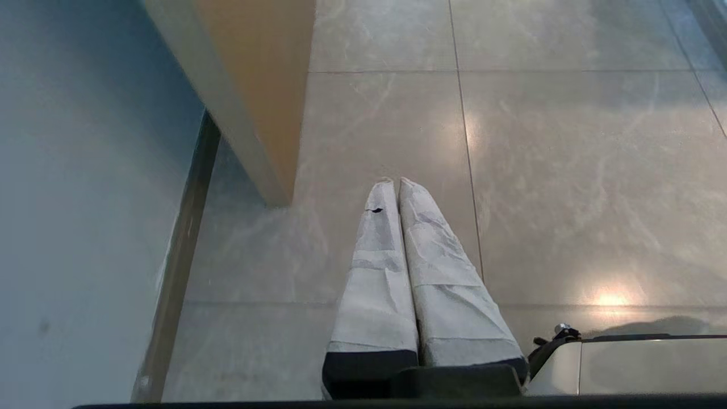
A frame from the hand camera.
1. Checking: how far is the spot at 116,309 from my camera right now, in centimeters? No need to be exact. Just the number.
57
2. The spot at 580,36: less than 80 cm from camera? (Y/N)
N
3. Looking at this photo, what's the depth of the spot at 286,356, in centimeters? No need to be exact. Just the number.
70
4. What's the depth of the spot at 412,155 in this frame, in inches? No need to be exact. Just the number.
35
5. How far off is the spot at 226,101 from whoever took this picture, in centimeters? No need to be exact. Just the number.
52
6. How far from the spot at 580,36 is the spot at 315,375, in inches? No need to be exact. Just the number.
44
